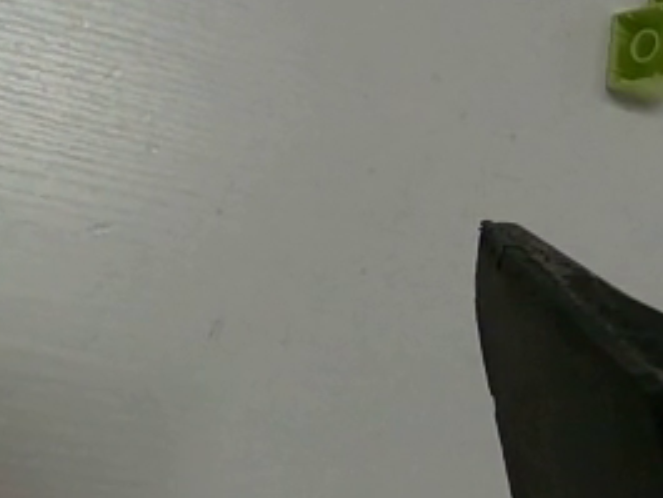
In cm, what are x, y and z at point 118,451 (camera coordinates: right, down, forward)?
(-6.3, 5.9, 29.3)

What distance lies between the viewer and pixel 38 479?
0.919 feet

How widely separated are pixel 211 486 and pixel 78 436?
0.152ft

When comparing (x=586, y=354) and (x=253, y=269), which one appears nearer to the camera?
(x=586, y=354)

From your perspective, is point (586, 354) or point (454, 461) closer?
point (586, 354)

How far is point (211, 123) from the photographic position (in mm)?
306

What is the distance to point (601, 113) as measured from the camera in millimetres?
396

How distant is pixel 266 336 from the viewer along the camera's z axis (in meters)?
0.32

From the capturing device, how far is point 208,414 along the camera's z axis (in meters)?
0.31

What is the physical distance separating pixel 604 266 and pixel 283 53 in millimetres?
160

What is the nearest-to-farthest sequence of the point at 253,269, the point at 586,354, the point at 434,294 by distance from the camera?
1. the point at 586,354
2. the point at 253,269
3. the point at 434,294

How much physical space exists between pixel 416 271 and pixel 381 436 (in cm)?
5.7

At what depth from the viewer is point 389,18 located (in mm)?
342

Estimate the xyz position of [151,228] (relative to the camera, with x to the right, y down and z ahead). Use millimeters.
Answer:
(-55, -6, 297)

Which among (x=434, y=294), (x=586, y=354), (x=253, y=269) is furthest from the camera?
(x=434, y=294)

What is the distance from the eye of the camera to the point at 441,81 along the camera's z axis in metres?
0.35

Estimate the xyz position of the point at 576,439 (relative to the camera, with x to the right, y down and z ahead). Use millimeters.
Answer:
(25, 20, 108)

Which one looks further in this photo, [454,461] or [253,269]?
[454,461]

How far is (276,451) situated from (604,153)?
0.18 metres

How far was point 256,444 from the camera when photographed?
31.7 cm

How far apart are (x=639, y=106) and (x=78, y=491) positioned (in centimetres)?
26.5

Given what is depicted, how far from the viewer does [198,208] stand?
30.5 cm

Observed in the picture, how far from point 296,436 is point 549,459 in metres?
0.21
